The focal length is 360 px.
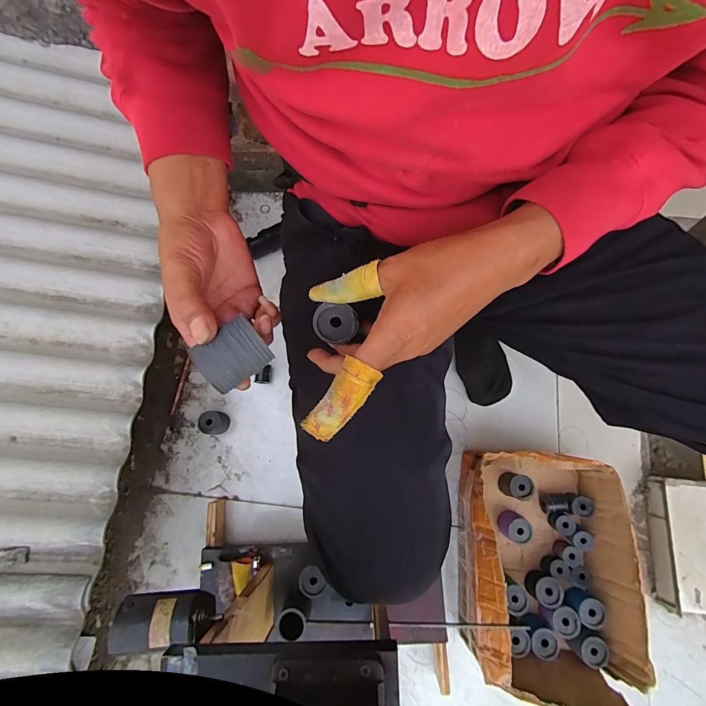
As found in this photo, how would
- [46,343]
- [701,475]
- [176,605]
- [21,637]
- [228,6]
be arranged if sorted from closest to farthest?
1. [228,6]
2. [176,605]
3. [21,637]
4. [46,343]
5. [701,475]

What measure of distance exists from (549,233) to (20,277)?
73.4 centimetres

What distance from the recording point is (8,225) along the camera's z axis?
602mm

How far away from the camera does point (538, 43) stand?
177 millimetres

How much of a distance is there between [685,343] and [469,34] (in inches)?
14.49

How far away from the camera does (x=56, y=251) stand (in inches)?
23.71

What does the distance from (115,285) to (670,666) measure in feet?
3.714

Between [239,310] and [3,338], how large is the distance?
1.551ft

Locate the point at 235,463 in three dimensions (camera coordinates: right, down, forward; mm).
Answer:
(-232, 219, 708)

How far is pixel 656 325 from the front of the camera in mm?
380

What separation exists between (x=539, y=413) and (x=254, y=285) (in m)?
0.618

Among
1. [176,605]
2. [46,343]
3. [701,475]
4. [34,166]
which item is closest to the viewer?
[176,605]

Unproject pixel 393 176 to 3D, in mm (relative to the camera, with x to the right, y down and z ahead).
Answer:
(34, -146, 298)

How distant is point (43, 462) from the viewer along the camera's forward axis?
513 millimetres

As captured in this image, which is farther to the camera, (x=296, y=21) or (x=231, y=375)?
(x=231, y=375)

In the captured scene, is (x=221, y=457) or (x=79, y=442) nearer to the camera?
(x=79, y=442)

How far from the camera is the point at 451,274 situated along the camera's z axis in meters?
0.257

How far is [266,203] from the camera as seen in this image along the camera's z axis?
0.844m

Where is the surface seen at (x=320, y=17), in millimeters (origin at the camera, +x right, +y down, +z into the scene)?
(-17, -178, 190)

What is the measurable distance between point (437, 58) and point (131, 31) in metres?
0.280

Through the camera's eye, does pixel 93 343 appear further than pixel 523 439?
No

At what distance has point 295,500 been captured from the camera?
69.4 centimetres

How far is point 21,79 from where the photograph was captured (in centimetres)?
66.1
